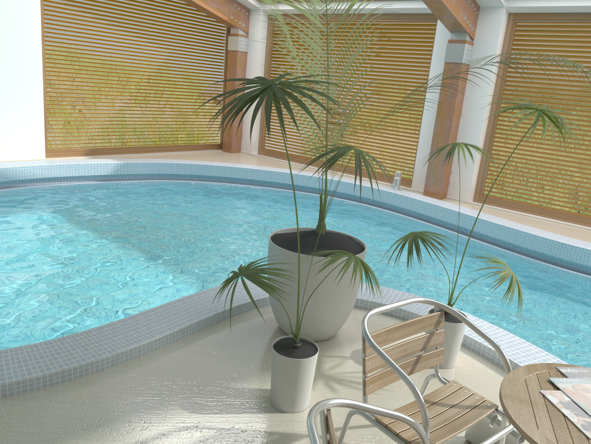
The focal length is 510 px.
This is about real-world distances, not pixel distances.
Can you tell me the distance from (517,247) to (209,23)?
797 centimetres

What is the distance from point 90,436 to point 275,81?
5.92 feet

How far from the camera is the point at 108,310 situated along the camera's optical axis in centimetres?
413

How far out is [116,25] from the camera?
31.2ft

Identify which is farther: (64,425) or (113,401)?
(113,401)

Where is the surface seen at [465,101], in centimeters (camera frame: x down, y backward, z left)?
(-196, -832, -276)

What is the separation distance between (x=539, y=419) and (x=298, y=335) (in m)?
1.29

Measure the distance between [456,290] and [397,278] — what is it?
0.61m

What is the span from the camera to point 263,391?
9.28 ft

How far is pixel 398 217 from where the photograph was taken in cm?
822

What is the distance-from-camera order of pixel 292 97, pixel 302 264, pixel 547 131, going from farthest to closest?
1. pixel 547 131
2. pixel 302 264
3. pixel 292 97

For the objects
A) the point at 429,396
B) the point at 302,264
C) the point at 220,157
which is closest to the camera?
the point at 429,396

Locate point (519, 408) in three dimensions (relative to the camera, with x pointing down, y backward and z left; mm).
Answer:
(596, -1638, -718)

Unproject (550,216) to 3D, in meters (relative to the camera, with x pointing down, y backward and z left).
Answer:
(-0.09, -7.97, -3.97)

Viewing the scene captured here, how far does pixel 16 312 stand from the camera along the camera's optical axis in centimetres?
396

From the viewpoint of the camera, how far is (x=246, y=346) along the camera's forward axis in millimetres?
3289

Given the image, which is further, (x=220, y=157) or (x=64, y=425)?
(x=220, y=157)

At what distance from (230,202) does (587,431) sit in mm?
6900

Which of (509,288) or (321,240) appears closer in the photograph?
(509,288)

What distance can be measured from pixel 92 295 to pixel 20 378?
5.95 feet

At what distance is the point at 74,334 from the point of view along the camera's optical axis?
10.1 ft

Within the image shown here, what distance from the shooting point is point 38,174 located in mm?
7831

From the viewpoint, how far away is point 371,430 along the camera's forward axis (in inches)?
102
